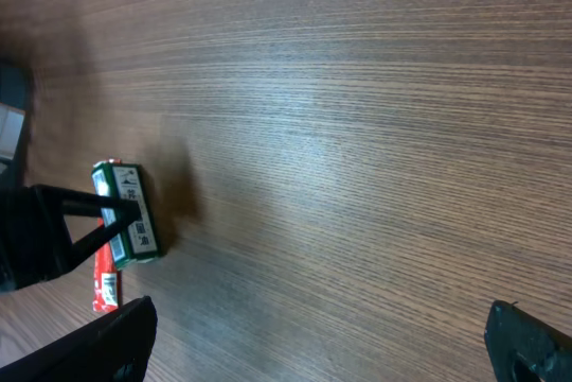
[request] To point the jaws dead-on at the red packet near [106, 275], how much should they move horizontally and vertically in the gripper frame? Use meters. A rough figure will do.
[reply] left 0.22 m and down 0.15 m
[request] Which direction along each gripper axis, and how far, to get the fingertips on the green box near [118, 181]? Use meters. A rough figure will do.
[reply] left 0.19 m, down 0.05 m and forward 0.21 m
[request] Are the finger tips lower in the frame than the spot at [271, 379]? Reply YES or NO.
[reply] NO
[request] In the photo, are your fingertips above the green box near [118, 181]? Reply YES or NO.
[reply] NO
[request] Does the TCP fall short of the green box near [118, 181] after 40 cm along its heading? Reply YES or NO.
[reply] NO
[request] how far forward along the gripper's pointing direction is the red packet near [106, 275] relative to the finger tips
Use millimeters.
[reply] ~201 mm
